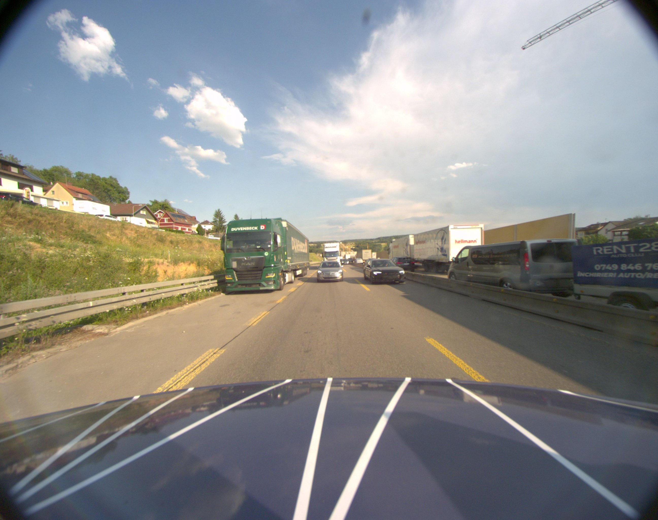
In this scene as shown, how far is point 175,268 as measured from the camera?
1715cm

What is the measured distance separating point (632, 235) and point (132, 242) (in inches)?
4596

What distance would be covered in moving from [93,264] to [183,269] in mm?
8334

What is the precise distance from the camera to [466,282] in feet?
32.7

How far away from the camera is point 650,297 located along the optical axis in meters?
4.46

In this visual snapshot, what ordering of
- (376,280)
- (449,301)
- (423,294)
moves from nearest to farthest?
1. (449,301)
2. (423,294)
3. (376,280)

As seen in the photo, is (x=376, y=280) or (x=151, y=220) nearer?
(x=376, y=280)

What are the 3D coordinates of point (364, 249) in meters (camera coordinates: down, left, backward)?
(-3.75, -9.53, -65.17)

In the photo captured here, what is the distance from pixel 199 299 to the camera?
9512 mm

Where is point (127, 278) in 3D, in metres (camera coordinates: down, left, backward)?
(0.76, 9.63, -10.97)

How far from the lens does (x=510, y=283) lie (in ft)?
24.4

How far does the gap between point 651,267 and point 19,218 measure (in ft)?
123

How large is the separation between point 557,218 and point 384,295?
17537mm

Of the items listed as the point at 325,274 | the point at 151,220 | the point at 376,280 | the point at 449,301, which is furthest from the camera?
the point at 151,220

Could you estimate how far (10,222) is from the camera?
746 inches

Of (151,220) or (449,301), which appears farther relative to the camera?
(151,220)

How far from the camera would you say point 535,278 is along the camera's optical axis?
6.59 meters

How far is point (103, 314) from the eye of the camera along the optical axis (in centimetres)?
573

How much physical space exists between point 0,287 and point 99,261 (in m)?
3.55

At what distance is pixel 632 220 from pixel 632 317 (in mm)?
121843

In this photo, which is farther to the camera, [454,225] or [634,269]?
[454,225]

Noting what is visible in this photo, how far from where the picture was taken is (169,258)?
707 inches

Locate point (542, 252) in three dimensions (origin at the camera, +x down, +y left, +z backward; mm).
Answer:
(-279, -5849, -6364)
